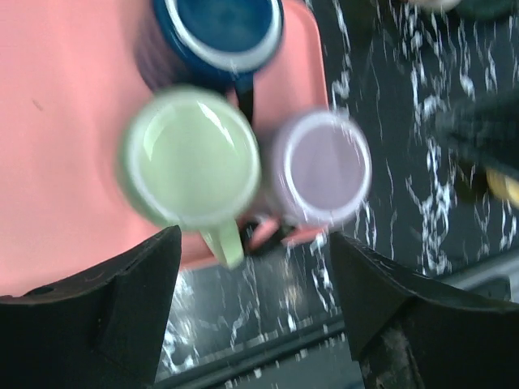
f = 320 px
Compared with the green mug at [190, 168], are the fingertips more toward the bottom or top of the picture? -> Bottom.
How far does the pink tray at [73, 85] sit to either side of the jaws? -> Left 5.2 inches.
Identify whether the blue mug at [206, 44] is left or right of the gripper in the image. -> Left.
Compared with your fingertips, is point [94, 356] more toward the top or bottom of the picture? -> Bottom.
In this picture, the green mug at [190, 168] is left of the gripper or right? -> Left.
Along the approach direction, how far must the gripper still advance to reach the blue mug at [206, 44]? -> 3.8 inches.
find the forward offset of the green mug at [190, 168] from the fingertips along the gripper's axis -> 1.6 inches.
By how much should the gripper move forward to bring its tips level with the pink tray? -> 4.8 inches.
